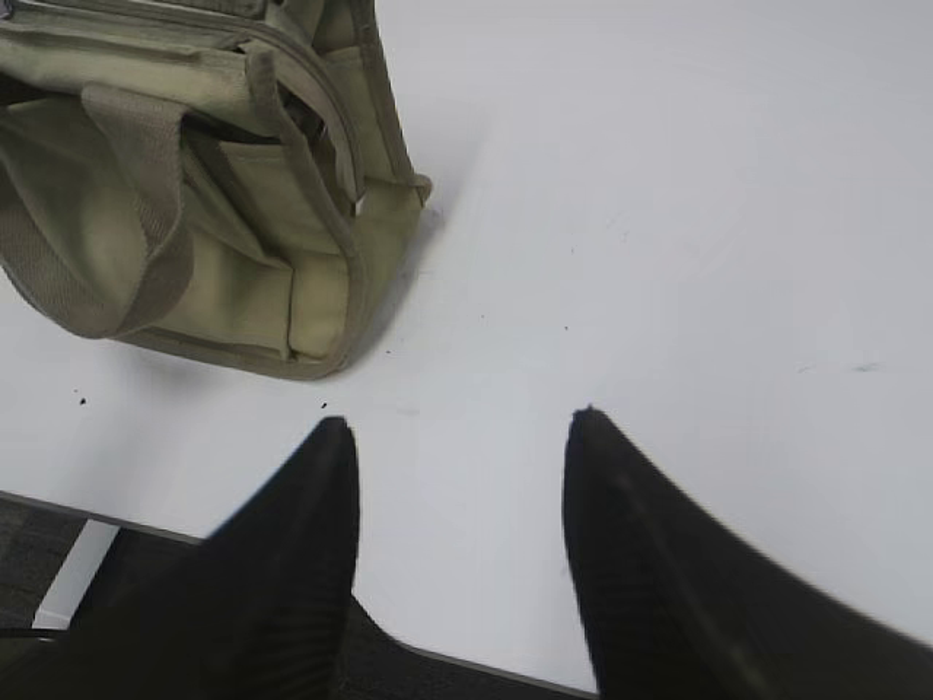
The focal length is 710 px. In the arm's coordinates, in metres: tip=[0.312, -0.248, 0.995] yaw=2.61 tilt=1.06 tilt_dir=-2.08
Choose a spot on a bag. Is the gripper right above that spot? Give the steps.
Bag: pixel (206, 190)
Spot straight below the gripper: (479, 699)
Gap right in the image ≈ -0.109 m
Gap up in the image ≈ 0.177 m
Image right, in the arm's axes = (cos(yaw), sin(yaw)) = (cos(2.61), sin(2.61)) = (-0.862, 0.507)
Image up, in the arm's axes = (-sin(yaw), cos(yaw)) = (-0.507, -0.862)
Move = gap right × image right + gap up × image up = -0.109 × (-0.862, 0.507) + 0.177 × (-0.507, -0.862) = (0.004, -0.208) m
Goal = tip + move = (0.312, -0.248) + (0.004, -0.208) = (0.316, -0.456) m
Length of the move = √(0.004² + (-0.208)²) = 0.208 m
Lined up (within 0.02 m)? 0.208 ≥ 0.02, so no
